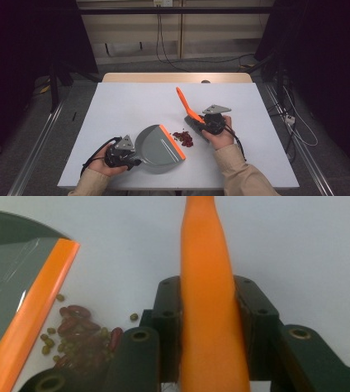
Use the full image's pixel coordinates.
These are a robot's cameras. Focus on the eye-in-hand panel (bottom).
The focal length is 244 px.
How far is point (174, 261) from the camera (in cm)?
19.5
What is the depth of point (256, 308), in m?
0.080
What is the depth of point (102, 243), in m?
0.208
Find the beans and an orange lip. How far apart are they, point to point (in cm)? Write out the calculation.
Beans: at (80, 333), depth ≈ 15.6 cm
Orange lip: at (22, 327), depth ≈ 15.2 cm
Difference across the image ≈ 3.4 cm
Depth difference = 15.6 - 15.2 = 0.4 cm
Straight-line distance = √(difference across the image² + depth difference²) = √(3.4² + 0.4²) = 3.4 cm
